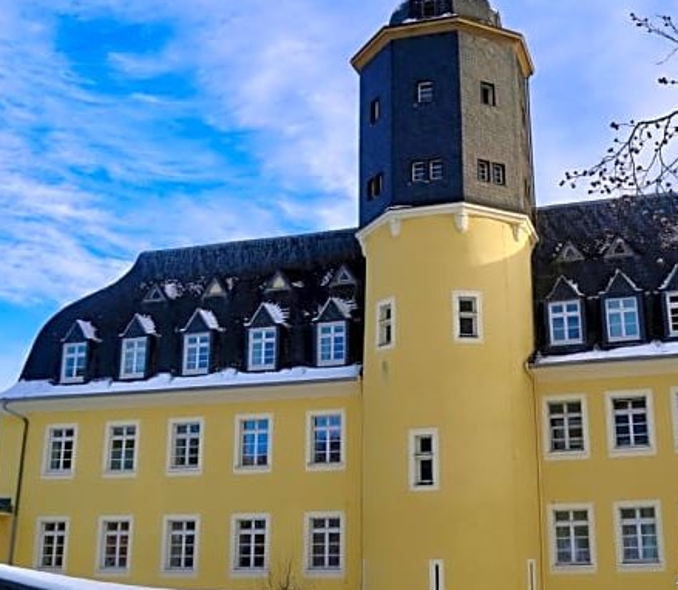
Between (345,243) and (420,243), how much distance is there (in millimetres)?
5836

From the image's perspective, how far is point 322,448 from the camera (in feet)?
92.2

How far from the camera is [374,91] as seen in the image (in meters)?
28.6

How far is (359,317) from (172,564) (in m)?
7.96

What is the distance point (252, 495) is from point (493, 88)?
479 inches

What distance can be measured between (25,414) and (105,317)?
3.63 metres

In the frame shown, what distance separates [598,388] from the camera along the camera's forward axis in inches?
1018

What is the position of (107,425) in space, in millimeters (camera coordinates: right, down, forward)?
(-6361, 3572, 30577)

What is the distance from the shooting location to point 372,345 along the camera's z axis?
27.1 metres

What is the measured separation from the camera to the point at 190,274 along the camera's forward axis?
3377 centimetres

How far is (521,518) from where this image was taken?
981 inches

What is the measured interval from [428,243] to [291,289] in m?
5.88

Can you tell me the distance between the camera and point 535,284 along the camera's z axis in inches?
1096

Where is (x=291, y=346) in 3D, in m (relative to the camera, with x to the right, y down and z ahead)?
(-1.28, 1.38, 29.48)

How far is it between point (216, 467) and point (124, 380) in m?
4.10

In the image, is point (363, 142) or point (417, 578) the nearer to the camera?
point (417, 578)

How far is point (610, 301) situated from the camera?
2643 centimetres

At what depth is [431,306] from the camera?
1020 inches

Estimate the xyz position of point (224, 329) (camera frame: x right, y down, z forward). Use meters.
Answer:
(-3.20, 0.96, 30.80)
